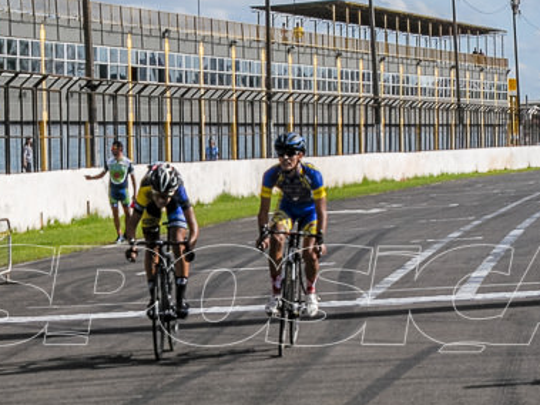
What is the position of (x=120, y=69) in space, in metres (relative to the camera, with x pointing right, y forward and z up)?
(-5.36, 48.98, 4.77)

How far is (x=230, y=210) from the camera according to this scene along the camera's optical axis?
34.6 meters

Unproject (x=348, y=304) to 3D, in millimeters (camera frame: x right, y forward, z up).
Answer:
(834, 14776, -1092)

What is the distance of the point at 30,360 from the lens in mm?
11581

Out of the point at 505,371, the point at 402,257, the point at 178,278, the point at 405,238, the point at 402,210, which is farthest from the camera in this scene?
the point at 402,210

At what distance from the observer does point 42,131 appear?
34240 mm

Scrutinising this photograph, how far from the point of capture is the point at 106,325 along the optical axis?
1365cm

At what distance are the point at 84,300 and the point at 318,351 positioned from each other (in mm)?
4887

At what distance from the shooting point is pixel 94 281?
1793 centimetres

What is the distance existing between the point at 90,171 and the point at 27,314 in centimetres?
1616

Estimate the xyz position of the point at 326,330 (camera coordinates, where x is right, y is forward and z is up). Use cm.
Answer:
(53, 1298, -120)

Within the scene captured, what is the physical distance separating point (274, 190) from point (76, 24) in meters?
36.2

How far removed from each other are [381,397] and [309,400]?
496 millimetres

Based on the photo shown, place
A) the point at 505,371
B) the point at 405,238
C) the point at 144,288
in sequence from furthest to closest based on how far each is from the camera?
the point at 405,238, the point at 144,288, the point at 505,371

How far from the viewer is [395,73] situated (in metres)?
80.2

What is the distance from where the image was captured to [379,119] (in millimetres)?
61454

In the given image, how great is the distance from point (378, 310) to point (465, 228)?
12115mm

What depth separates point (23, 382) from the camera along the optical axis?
10.4 metres

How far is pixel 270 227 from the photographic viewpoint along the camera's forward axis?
12474mm

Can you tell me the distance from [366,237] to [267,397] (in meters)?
14.8

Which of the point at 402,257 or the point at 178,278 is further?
the point at 402,257

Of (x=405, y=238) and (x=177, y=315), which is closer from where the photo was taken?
(x=177, y=315)

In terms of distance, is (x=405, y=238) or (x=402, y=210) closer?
(x=405, y=238)
